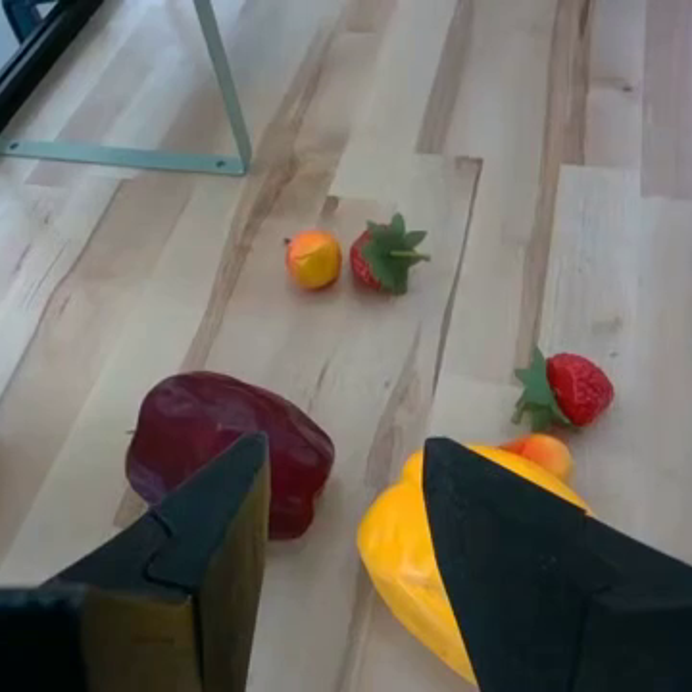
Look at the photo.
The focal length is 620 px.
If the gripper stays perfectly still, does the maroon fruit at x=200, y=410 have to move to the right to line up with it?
yes
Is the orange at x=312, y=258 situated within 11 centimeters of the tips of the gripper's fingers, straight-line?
no
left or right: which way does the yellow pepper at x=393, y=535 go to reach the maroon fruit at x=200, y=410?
left
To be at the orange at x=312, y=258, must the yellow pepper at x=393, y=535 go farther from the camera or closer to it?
farther
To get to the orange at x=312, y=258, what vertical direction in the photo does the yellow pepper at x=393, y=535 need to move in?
up
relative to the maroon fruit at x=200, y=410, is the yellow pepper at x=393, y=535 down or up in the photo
down
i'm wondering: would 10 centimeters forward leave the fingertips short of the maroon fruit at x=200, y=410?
yes
